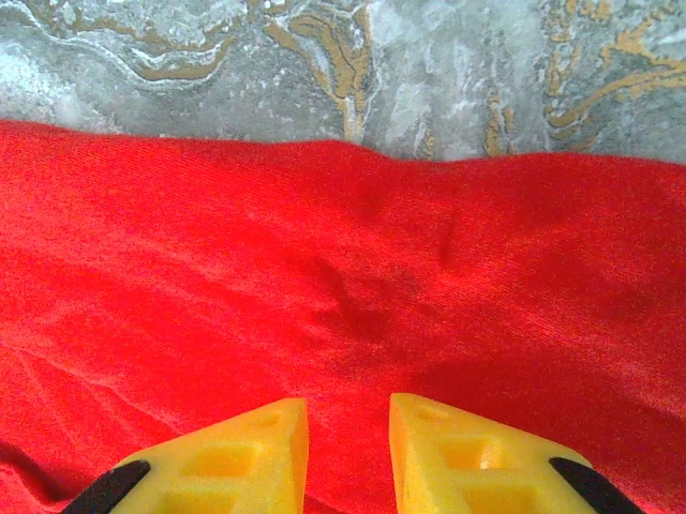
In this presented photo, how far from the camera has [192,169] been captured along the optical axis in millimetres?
103

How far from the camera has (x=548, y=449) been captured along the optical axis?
0.215 ft

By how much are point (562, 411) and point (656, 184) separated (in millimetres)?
47

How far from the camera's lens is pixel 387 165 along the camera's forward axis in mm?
88

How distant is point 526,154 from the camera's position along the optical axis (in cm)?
8.1

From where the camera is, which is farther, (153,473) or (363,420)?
(363,420)

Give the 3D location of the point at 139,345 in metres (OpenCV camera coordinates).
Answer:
(-0.065, 0.028, 0.132)

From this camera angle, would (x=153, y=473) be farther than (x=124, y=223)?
No

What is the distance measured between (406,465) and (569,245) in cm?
4.9

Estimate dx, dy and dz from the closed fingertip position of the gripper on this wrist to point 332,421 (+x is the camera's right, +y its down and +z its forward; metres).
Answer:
(-0.004, 0.008, 0.017)

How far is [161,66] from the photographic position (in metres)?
0.11

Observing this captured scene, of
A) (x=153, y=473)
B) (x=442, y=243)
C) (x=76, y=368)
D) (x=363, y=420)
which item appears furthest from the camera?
(x=76, y=368)

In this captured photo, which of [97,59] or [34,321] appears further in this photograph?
[34,321]

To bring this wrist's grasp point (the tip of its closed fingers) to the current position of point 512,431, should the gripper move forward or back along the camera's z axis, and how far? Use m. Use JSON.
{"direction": "back", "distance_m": 0.021}

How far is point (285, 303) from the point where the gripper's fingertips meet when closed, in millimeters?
30

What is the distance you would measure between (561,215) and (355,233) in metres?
0.04

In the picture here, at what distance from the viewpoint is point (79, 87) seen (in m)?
0.13

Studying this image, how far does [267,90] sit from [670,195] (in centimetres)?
8.7

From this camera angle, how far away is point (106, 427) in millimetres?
154

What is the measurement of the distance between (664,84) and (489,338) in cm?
5.6

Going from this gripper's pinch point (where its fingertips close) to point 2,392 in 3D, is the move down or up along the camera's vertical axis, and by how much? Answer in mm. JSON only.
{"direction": "down", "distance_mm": 23}

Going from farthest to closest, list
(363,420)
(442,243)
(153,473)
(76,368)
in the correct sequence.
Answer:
(76,368) → (363,420) → (442,243) → (153,473)

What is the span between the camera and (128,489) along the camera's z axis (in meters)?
0.06

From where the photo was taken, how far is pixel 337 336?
100 millimetres

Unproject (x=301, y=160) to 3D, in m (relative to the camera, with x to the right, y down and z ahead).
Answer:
(-0.009, -0.022, 0.093)

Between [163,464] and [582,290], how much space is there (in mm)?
77

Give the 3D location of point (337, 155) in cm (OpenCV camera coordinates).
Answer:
(-0.2, -2.2, 9.1)
